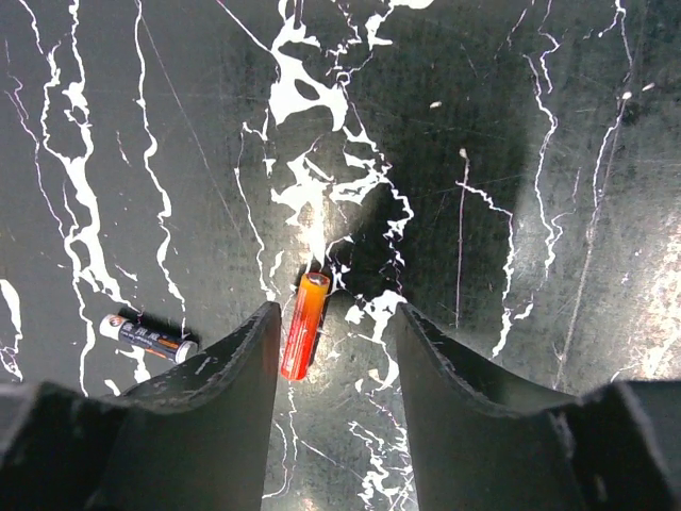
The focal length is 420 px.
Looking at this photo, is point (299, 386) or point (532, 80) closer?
point (532, 80)

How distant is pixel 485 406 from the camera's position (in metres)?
0.06

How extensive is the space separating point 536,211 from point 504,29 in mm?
56

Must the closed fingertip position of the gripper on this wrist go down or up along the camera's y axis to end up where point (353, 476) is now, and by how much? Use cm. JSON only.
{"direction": "down", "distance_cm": 7.6}

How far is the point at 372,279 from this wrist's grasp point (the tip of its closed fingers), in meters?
0.02

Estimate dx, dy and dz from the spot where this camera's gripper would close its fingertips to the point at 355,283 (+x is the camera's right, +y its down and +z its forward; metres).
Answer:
(0.006, -0.011, 0.006)

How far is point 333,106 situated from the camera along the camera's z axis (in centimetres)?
13.9

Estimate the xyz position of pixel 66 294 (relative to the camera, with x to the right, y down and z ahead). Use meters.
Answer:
(-0.128, 0.016, 0.190)

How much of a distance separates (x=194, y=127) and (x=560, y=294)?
14.2 centimetres

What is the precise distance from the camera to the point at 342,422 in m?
0.17

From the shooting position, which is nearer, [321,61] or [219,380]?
[219,380]

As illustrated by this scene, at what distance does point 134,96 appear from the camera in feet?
0.51

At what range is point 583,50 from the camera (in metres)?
0.12

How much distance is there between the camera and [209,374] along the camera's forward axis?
8.4 cm

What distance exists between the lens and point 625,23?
115 millimetres

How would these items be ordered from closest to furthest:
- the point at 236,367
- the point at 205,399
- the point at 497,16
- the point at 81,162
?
the point at 205,399
the point at 236,367
the point at 497,16
the point at 81,162

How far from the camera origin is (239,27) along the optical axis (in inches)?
5.46

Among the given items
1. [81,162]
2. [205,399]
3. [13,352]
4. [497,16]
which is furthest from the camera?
[13,352]

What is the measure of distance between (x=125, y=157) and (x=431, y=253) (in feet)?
0.41

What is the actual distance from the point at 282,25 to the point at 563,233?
0.11 m

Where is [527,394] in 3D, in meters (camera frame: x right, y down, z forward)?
(0.031, 0.022, 0.069)

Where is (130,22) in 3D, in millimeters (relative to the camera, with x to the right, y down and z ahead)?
(-76, -85, 147)

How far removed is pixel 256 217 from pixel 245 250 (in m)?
0.01

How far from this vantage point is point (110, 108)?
0.519 feet

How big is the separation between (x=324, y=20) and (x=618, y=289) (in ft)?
0.42

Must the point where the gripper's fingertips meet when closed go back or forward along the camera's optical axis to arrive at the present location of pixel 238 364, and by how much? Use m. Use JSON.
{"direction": "back", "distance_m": 0.059}

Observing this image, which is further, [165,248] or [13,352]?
[13,352]
